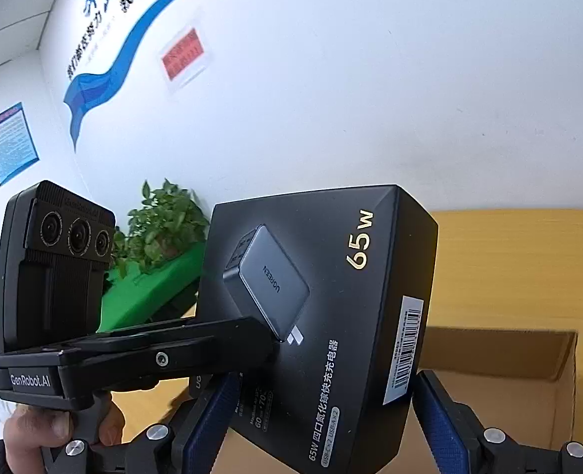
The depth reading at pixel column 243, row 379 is four inches.
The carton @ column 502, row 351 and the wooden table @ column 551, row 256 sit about twelve inches from each other.
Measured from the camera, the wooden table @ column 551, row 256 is sixteen inches away.
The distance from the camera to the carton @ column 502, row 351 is ten inches.
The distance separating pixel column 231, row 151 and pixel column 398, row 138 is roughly twenty-three inches.
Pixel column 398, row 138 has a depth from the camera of twenty-eight inches.
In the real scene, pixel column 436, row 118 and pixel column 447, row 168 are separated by five inches, point to point.
